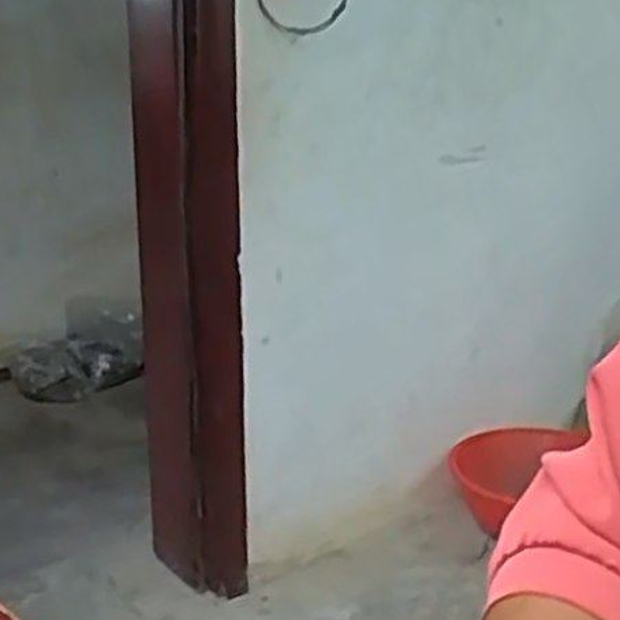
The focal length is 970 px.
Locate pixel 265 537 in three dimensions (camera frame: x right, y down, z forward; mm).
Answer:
(-81, 416, 1801)

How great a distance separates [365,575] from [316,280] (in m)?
0.590

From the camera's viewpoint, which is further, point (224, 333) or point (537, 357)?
point (537, 357)

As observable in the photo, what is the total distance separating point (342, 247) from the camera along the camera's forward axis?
1.760 meters

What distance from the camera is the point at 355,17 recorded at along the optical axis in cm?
154.8

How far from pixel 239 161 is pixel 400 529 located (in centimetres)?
87.5

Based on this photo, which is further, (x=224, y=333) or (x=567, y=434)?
(x=567, y=434)

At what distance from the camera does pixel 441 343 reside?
6.574ft

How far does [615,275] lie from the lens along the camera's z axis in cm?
221.5

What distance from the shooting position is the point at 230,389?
173.5 centimetres

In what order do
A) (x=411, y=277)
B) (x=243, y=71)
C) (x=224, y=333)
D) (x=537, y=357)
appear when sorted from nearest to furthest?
1. (x=243, y=71)
2. (x=224, y=333)
3. (x=411, y=277)
4. (x=537, y=357)

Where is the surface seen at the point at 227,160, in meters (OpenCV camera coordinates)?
(-0.131, -0.237, 1.534)

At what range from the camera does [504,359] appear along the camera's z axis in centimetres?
209.9

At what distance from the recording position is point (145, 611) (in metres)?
1.742

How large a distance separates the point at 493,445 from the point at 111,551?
82.8 cm

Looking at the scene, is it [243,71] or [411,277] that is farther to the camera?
[411,277]

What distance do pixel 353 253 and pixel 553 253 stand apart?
1.848 feet

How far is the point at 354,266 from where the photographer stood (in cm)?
179.8

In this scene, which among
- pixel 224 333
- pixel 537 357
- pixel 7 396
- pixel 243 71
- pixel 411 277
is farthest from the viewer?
pixel 7 396

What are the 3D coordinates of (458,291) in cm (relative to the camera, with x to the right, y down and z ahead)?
(30.6, -3.8, 199.9)

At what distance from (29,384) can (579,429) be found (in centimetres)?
149.1

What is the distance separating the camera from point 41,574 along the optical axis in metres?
1.915

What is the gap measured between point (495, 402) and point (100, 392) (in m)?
1.255
